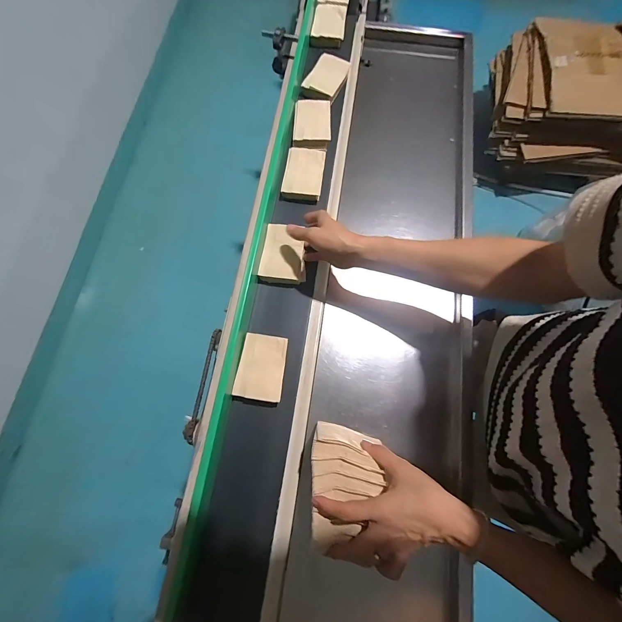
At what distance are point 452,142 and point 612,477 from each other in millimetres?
637

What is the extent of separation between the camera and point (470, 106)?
22.79 inches

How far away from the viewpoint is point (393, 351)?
1.620 feet

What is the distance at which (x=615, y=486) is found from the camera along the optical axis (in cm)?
20.8

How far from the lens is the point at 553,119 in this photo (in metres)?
1.182

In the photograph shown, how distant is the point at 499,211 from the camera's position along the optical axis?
155.8cm

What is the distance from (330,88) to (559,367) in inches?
26.12

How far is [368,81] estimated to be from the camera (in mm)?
667

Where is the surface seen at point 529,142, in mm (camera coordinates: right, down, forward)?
(953, -731, 1289)

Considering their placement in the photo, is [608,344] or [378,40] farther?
[378,40]

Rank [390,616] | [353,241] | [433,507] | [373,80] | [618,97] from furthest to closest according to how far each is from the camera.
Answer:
1. [618,97]
2. [373,80]
3. [390,616]
4. [353,241]
5. [433,507]

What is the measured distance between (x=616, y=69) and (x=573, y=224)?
60.54 inches

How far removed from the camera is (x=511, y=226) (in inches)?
61.15

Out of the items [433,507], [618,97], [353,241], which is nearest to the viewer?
[433,507]

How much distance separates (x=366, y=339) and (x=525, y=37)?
173.8 cm

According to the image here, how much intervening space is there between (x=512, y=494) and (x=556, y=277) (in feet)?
0.905

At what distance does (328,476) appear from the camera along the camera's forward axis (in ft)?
1.261

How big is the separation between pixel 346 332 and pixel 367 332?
0.114 feet

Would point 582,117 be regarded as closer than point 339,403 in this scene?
No

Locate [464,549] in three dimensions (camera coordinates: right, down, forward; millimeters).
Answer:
(160, 249, 309)

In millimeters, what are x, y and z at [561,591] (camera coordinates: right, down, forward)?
(232, 259, 274)

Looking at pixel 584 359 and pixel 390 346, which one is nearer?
pixel 584 359

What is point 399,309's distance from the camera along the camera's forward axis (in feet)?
1.764
